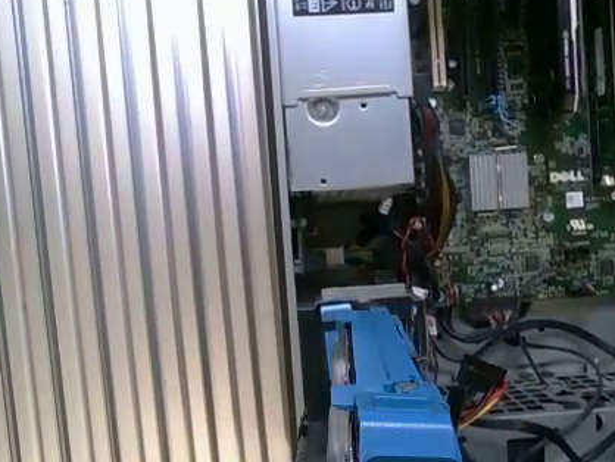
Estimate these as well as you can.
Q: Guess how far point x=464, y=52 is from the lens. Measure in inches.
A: It's 17.3 inches away.
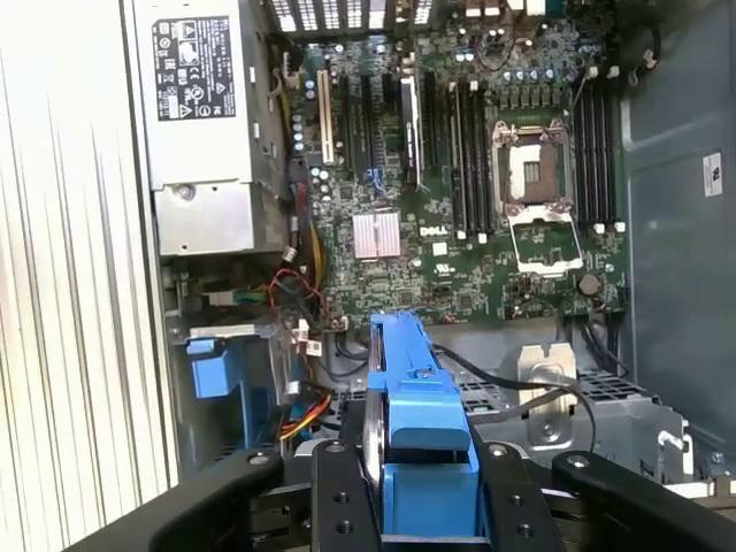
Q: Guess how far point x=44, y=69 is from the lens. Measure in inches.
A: It's 11.7 inches away.
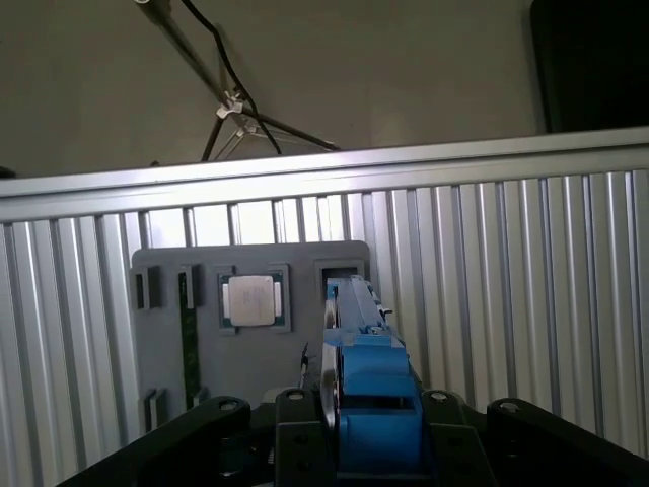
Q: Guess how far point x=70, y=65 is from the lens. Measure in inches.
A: It's 45.6 inches away.
